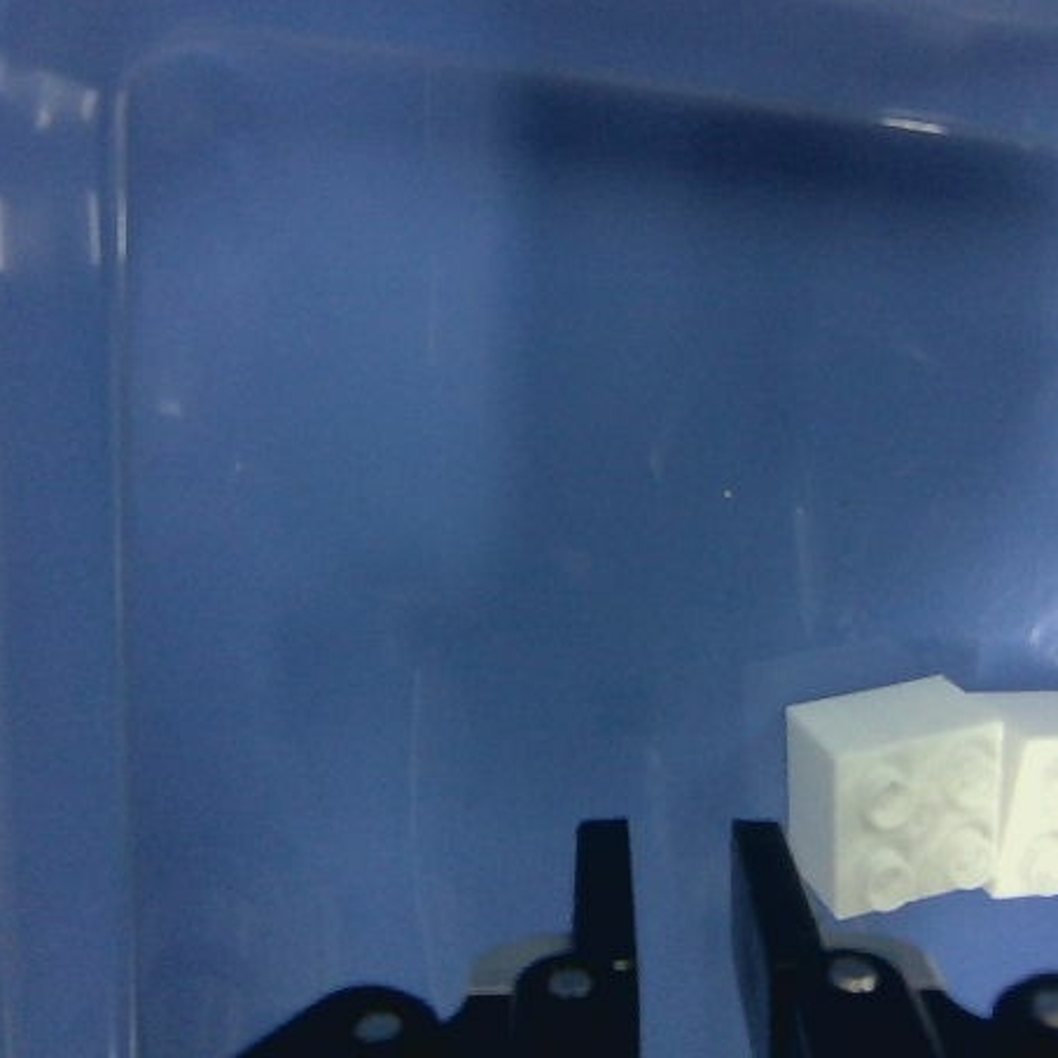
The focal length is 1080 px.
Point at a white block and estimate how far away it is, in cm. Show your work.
Position in the image: (895, 767)
Endpoints: (892, 686), (899, 905)
Span in pixels = √((899 - 892)² + (905 - 686)²) = 219 px
Real span ≈ 3.7 cm
Distance = focal length · real span / span in pixels = 1080 · 3.7 / 219 = 18.2 cm
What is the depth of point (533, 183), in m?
0.159
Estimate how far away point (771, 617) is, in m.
0.189
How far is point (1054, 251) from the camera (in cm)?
18.6
